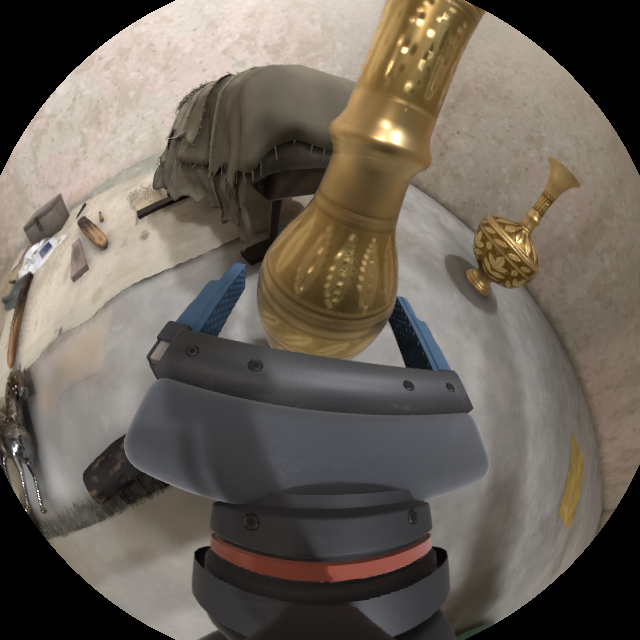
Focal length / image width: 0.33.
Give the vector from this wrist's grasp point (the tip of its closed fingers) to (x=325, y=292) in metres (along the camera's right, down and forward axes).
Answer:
(0.001, 0.010, -0.064)

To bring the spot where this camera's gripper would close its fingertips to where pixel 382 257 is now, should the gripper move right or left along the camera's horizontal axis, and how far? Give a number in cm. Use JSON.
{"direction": "right", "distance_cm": 2.6}

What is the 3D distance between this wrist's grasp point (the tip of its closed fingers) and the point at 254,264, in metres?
0.209

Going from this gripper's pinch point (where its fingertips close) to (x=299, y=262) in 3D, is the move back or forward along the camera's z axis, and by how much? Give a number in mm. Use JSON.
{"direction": "back", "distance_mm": 65}

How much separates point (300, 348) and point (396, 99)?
116 millimetres

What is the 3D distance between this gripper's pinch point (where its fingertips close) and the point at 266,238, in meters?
0.265

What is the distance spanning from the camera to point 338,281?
8.5 cm

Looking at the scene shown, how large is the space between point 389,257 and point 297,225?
43mm

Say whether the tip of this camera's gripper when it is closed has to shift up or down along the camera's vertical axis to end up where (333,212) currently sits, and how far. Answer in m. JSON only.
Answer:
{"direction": "up", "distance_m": 0.019}

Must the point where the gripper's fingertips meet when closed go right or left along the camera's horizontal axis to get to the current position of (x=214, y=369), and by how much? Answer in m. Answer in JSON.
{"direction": "left", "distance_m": 0.031}

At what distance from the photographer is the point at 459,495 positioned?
0.180 metres

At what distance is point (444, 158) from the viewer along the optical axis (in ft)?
2.053

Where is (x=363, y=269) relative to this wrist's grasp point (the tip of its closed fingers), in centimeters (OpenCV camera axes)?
(1.7, 0.1, -6.8)

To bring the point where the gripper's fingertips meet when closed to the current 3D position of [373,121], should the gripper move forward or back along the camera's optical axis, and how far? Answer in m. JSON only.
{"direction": "back", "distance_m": 0.109}

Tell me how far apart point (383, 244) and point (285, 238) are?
4.4 cm

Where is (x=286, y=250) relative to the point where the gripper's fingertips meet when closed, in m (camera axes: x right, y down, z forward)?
(-0.016, -0.010, -0.061)

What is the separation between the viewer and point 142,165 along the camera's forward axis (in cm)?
45.7

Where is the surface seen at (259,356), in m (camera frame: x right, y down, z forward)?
(-0.018, 0.011, 0.062)

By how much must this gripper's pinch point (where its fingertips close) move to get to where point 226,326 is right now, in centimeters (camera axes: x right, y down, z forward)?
(-12.1, 3.0, 10.3)

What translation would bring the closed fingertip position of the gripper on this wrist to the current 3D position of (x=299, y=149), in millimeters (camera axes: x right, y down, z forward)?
(-20, -140, 3)
